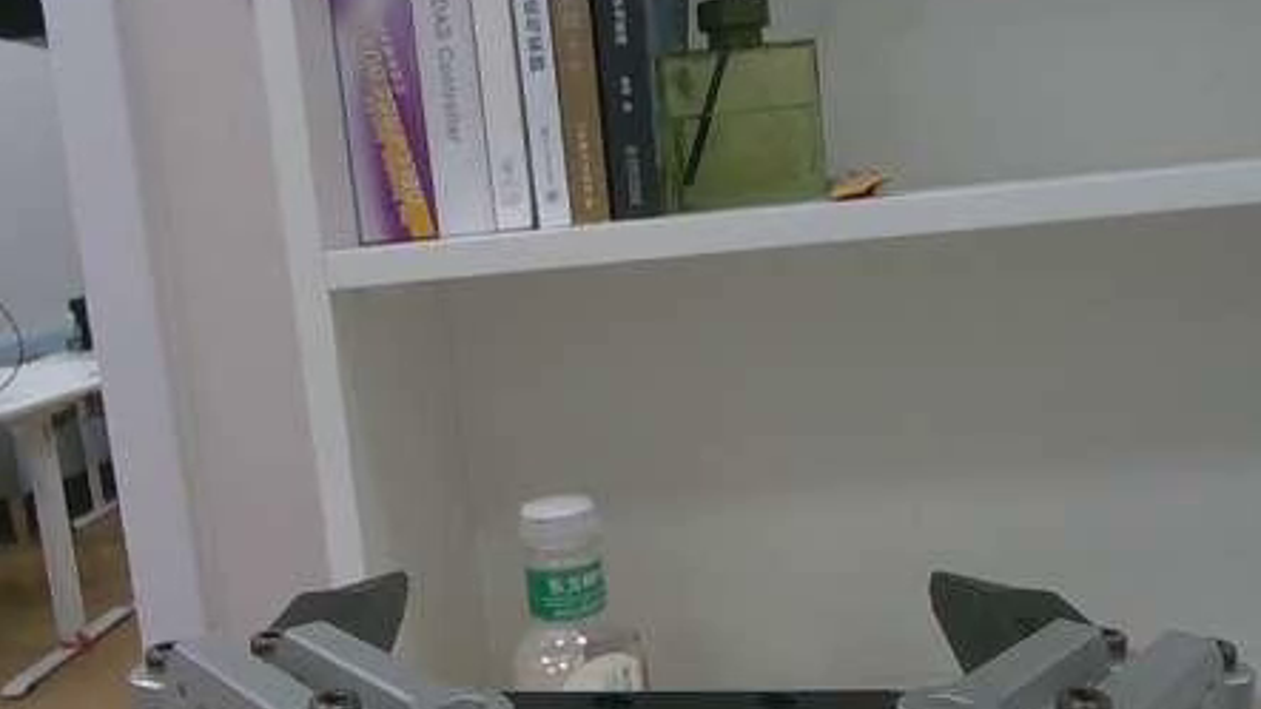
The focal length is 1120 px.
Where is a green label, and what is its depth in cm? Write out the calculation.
Position in the image: (562, 593)
Endpoints: (527, 596), (604, 589)
Apparent span = sqrt((604 - 527)^2 + (596 - 589)^2) = 77 px
Actual span: about 4.0 cm
Distance from the camera = focal length * actual span / apparent span = 1120 * 4.0 / 77 = 58.2 cm
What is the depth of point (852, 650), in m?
0.80
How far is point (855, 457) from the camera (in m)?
0.78
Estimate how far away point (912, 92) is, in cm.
74.1
